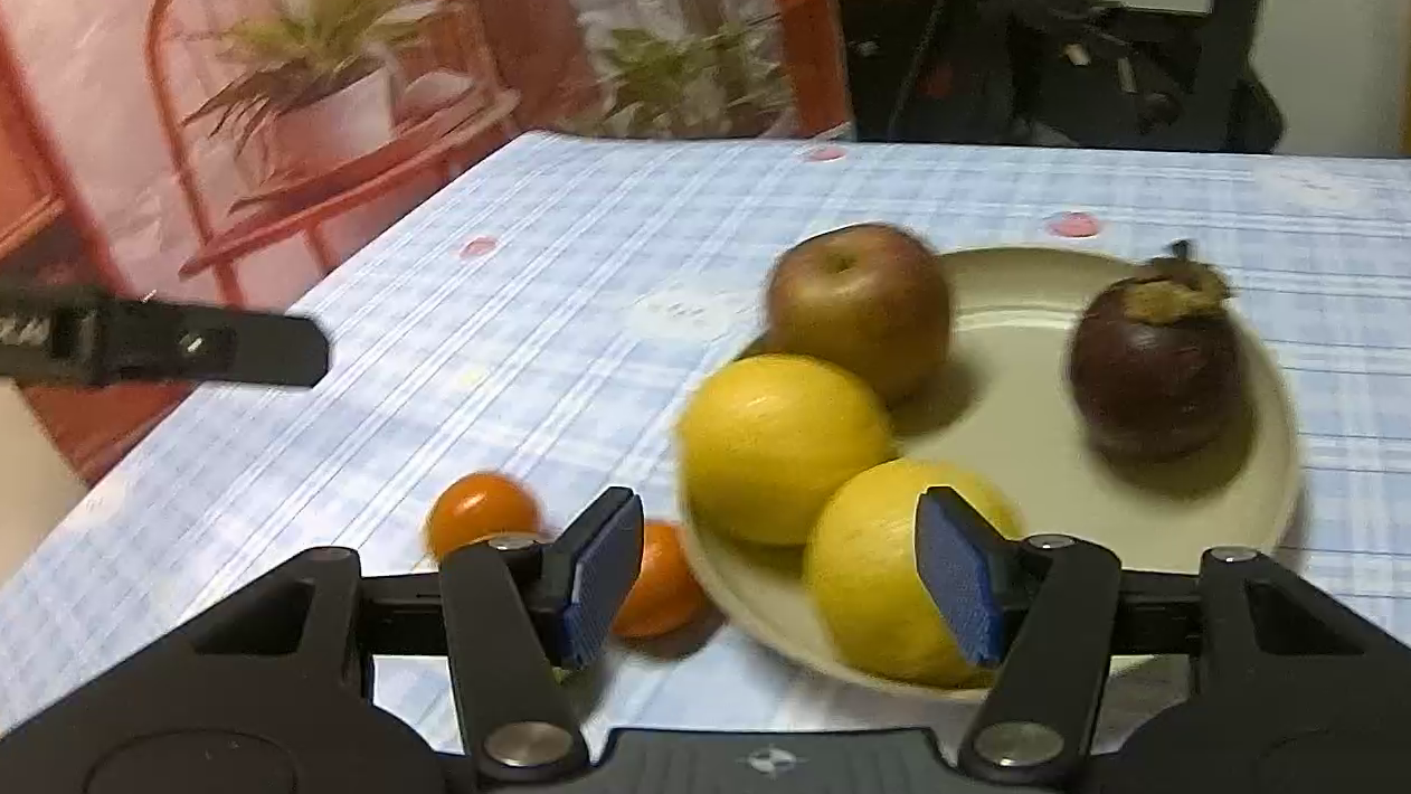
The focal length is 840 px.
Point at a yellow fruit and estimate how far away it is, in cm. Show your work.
Location: (775, 431)
Endpoints: (695, 518), (846, 372)
Size in the image = √((846 - 695)² + (518 - 372)²) = 210 px
Real size ≈ 6.2 cm
Distance = focal length · real size / size in the image = 840 · 6.2 / 210 = 24.8 cm
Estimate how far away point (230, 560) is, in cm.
29.9
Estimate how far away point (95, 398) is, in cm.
73.3
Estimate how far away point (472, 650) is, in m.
0.07
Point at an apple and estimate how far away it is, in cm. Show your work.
Location: (862, 300)
Endpoints: (777, 262), (949, 341)
Size in the image = √((949 - 777)² + (341 - 262)²) = 189 px
Real size ≈ 6.3 cm
Distance = focal length · real size / size in the image = 840 · 6.3 / 189 = 28.0 cm
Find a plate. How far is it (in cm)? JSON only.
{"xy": [998, 416], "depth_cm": 27.6}
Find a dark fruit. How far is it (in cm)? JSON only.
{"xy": [1154, 350], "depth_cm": 21.9}
